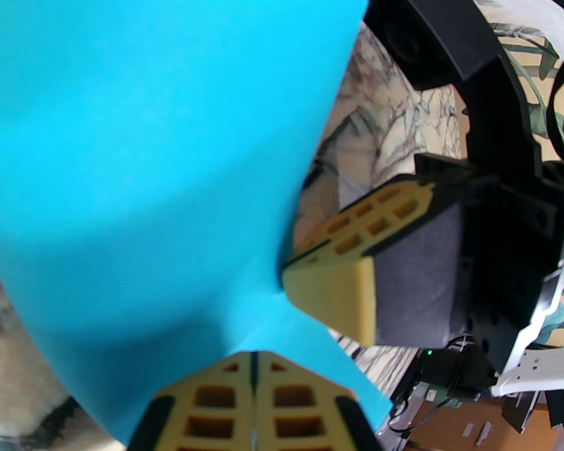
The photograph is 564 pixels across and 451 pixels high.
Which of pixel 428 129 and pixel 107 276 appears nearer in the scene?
pixel 107 276

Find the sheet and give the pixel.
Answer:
[154,175]

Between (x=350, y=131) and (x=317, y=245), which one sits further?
(x=350, y=131)

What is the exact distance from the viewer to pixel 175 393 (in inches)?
2.42

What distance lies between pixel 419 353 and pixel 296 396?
378 millimetres

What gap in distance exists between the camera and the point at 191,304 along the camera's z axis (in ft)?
0.273

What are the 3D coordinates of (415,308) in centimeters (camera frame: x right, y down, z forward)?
(5.3, 3.0, 8.2)

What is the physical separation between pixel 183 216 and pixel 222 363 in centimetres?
4.4

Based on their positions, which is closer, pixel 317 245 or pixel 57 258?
pixel 57 258

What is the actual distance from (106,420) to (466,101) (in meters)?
0.173

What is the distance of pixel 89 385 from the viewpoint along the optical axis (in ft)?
0.199

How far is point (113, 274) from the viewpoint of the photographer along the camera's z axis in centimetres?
6.4

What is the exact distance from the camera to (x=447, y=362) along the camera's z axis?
12.27 inches

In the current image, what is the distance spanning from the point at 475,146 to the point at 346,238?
77 mm

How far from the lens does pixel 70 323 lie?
2.23 inches

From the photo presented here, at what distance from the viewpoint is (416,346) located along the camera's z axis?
87mm

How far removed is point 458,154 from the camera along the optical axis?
1.300 feet

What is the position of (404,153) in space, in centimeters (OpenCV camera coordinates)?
(11.1, -4.7, 19.4)
